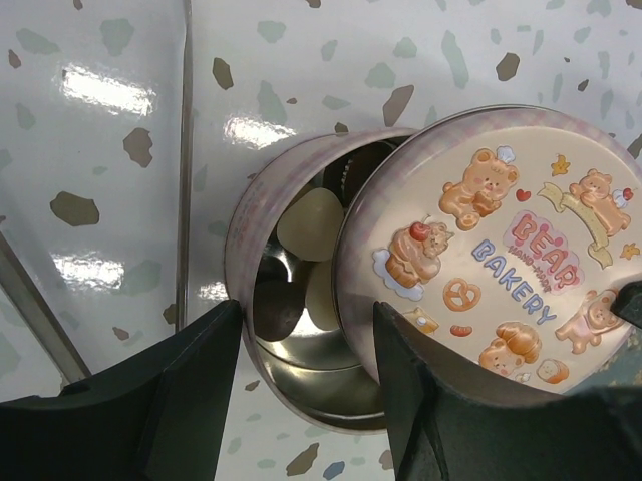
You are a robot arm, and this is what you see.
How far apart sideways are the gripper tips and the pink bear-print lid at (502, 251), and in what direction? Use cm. right 7.5 cm
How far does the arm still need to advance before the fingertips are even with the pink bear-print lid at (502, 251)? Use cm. roughly 1.6 cm
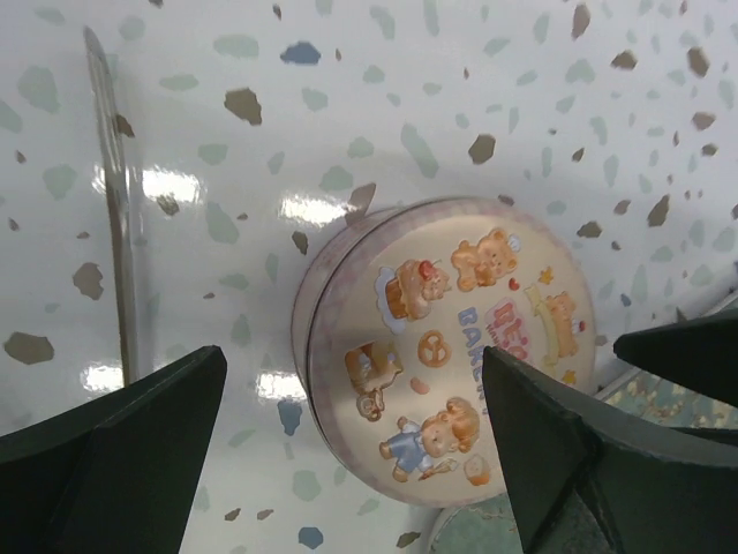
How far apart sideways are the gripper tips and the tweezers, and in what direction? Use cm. left 11.0 cm
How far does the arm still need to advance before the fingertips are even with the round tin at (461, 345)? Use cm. roughly 2.2 cm
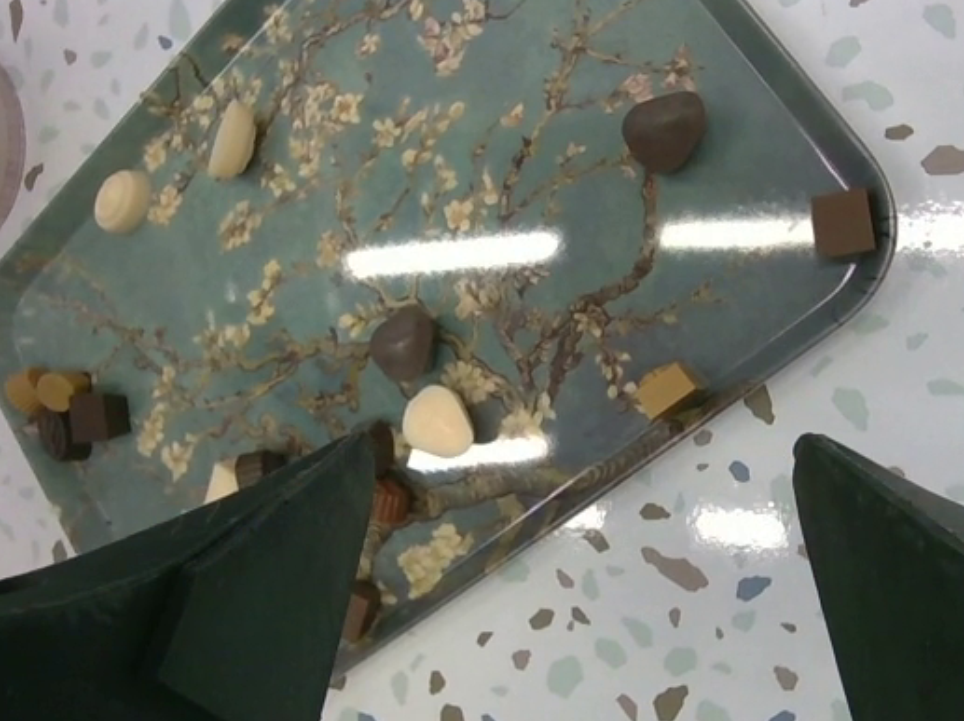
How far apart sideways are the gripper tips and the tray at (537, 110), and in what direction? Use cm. left 2.2 cm
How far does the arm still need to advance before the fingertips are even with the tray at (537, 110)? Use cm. roughly 21.4 cm
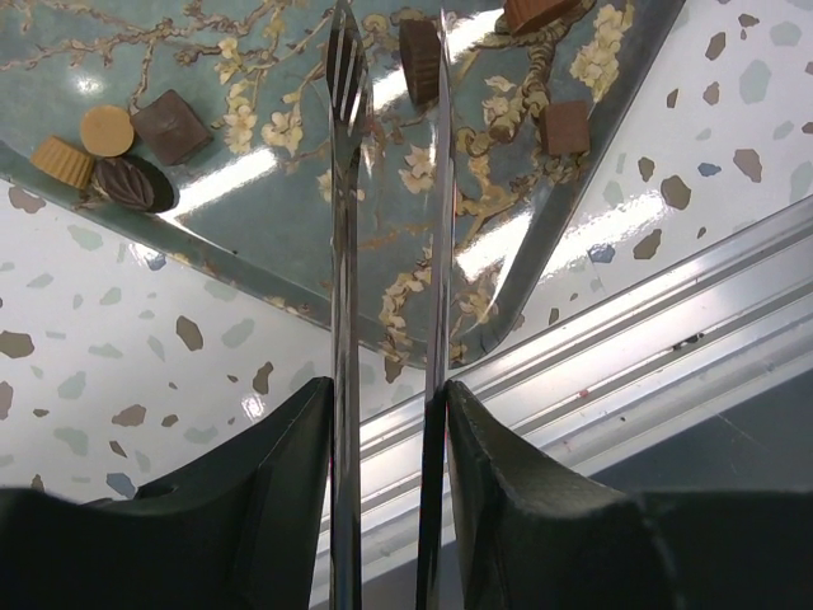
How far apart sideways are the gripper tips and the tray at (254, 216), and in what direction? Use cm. left 7.4 cm
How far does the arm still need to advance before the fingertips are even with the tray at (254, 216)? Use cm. roughly 12.6 cm
